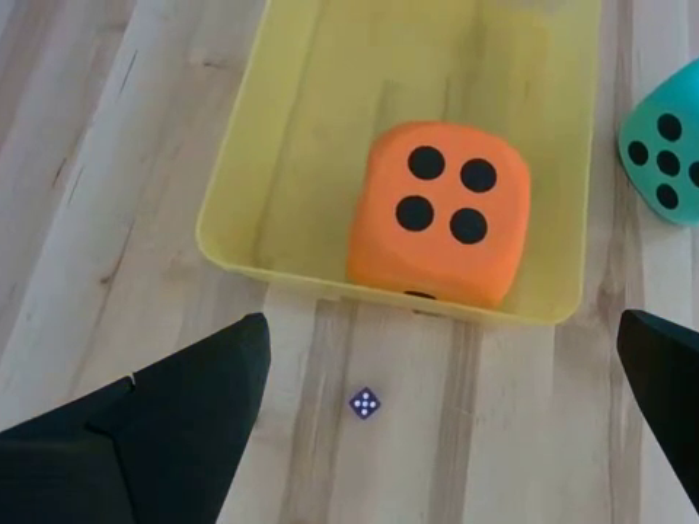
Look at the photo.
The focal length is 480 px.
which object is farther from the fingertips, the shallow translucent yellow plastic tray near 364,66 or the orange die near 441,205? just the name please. The shallow translucent yellow plastic tray
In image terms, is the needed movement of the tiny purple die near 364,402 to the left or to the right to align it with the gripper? Right
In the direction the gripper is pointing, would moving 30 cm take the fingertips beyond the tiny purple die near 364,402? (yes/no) Yes
